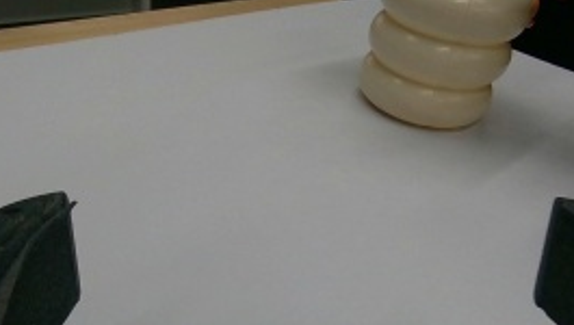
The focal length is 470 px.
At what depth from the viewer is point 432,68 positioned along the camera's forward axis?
0.323 metres

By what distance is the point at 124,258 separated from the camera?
202 millimetres

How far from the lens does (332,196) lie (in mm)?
270

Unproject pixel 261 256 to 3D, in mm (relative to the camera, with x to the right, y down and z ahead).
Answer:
(-12, 45, 219)

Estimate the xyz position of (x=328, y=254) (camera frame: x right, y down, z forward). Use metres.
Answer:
(0.020, 0.045, 0.229)

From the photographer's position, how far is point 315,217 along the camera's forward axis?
0.250m

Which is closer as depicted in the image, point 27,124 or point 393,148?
point 27,124

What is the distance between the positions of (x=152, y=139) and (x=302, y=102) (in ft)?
0.405

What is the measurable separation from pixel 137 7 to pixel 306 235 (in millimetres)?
1706

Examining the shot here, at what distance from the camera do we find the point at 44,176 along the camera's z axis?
237 mm

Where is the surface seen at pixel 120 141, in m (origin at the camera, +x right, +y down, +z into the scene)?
(-0.100, -0.012, 0.276)

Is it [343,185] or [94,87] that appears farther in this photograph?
[94,87]

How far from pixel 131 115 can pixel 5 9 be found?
1498 millimetres

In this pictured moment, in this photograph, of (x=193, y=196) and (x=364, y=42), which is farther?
(x=364, y=42)

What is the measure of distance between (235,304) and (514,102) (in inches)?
13.39

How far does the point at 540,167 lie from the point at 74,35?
1.335 feet

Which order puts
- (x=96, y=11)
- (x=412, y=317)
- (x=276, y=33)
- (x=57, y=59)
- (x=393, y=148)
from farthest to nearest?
(x=96, y=11), (x=276, y=33), (x=57, y=59), (x=393, y=148), (x=412, y=317)

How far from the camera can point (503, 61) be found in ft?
1.103

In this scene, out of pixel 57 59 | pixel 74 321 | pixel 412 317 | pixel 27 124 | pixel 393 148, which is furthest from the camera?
pixel 57 59

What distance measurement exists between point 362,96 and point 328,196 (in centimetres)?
14.3

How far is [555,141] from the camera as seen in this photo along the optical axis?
14.80 inches

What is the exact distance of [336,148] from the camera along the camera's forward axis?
12.29 inches

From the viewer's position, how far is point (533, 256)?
25.7cm
